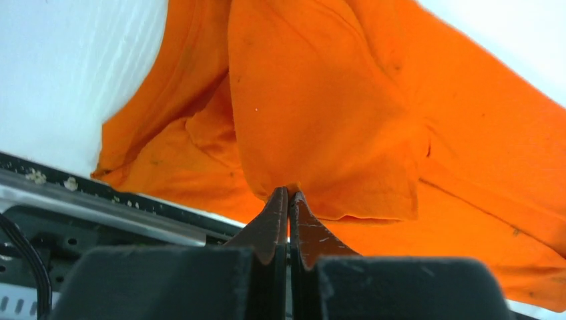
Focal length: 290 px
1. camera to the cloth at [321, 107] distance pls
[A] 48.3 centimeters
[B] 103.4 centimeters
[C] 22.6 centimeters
C
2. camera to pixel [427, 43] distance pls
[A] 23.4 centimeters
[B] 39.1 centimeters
A
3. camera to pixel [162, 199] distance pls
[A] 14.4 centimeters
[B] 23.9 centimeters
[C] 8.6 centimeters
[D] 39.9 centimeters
B
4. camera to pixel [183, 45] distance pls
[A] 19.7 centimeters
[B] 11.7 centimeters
A
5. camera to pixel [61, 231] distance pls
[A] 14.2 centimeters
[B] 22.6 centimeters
B
